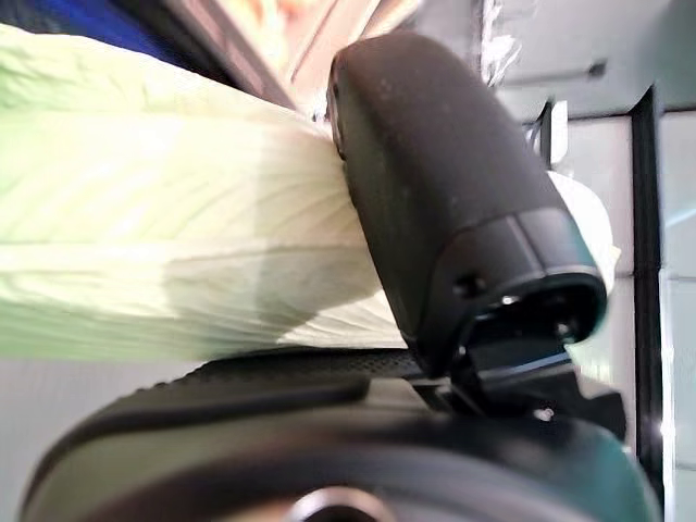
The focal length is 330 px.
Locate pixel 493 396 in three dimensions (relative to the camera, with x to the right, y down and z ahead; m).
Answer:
(0.024, 0.023, 0.052)

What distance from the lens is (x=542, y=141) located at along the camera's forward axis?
1.587m

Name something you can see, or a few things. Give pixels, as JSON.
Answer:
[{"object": "cabbage", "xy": [164, 273]}]

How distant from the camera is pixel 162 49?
411 mm

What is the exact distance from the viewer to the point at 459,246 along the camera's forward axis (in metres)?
0.049

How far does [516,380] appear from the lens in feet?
0.174

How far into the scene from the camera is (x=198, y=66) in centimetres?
45.0

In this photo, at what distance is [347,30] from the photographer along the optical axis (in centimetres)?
46.0

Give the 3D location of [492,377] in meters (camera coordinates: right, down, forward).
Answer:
(0.024, 0.020, 0.053)

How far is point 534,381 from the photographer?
53mm

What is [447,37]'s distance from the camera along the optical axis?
4.583 feet
